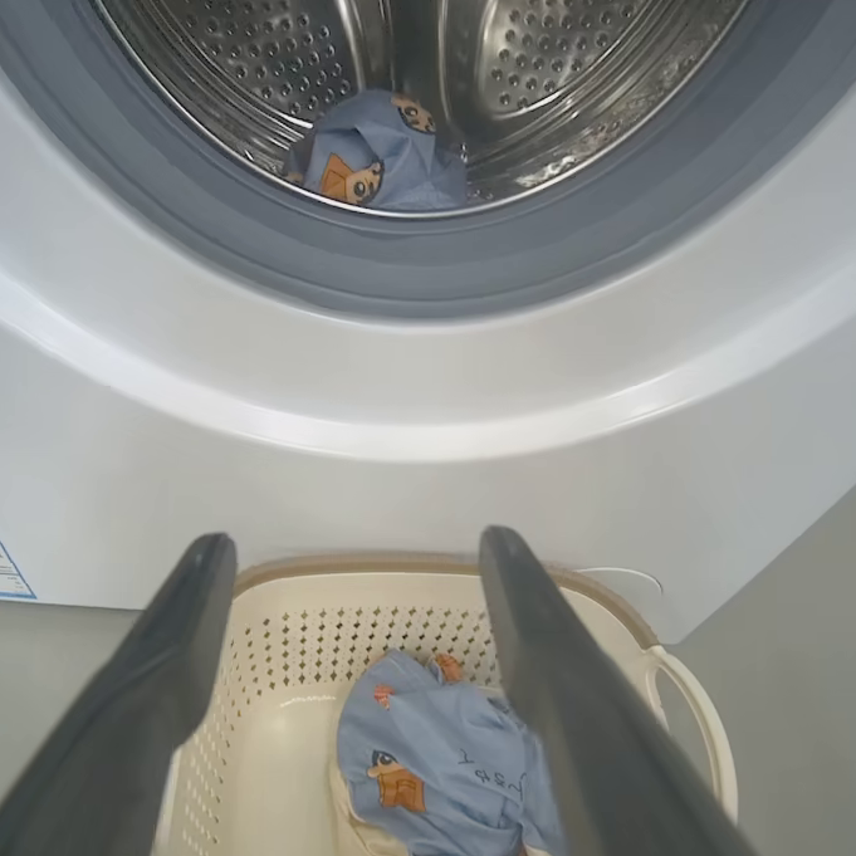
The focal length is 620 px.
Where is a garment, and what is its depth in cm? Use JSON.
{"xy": [439, 752], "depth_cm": 36.3}
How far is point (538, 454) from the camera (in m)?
0.325
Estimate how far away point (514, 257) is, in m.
0.256
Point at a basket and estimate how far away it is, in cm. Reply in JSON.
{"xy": [327, 611], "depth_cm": 40.6}
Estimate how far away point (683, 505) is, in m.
0.360
